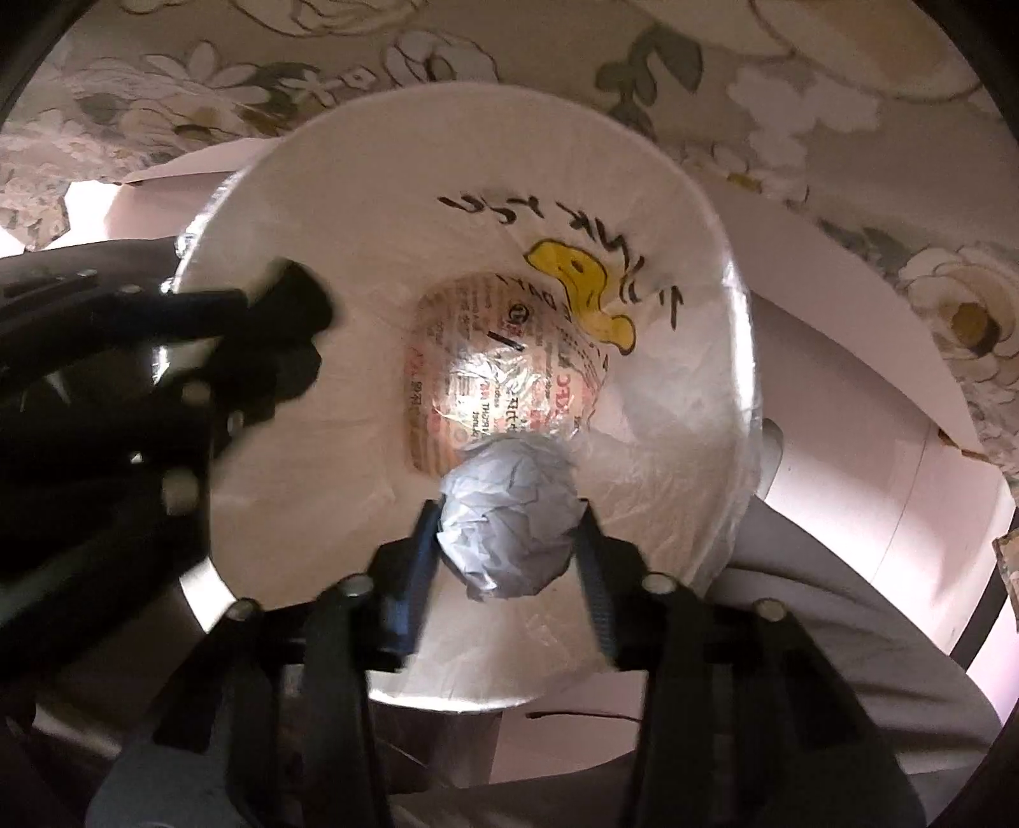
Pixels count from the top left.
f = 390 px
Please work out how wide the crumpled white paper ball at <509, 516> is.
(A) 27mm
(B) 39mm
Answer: B
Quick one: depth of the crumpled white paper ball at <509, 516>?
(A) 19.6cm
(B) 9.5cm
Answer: B
